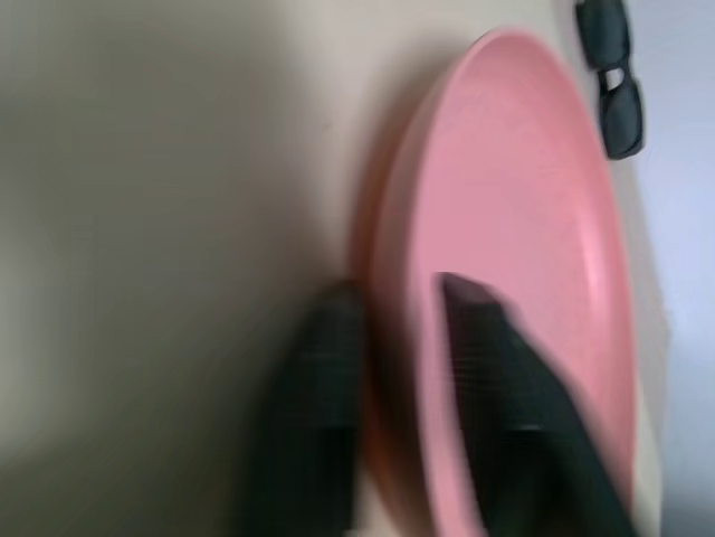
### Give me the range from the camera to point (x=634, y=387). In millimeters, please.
Looks like 220 millimeters.

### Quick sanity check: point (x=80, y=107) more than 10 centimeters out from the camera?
No.

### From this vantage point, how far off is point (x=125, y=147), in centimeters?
Around 7.2 centimeters.

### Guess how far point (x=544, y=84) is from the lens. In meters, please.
Approximately 0.167 meters.

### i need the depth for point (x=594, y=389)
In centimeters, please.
Close to 21.1 centimeters.

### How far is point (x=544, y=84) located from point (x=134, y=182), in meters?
roughly 0.155 meters

